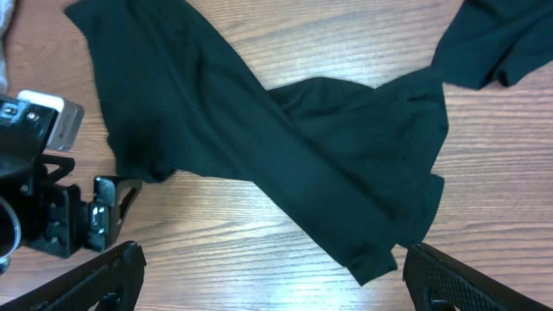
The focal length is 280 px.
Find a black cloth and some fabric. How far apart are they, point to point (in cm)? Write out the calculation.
Black cloth: pixel (333, 142), depth ≈ 37.5 cm
Fabric: pixel (496, 42), depth ≈ 34.2 cm
Offset in the image plane ≈ 22.9 cm
Depth offset = 37.5 - 34.2 = 3.3 cm
Straight-line distance = √(offset in the image plane² + depth offset²) = √(22.9² + 3.3²) = 23.1 cm
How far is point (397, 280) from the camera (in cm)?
35.9
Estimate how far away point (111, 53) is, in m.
0.423
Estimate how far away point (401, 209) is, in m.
0.359
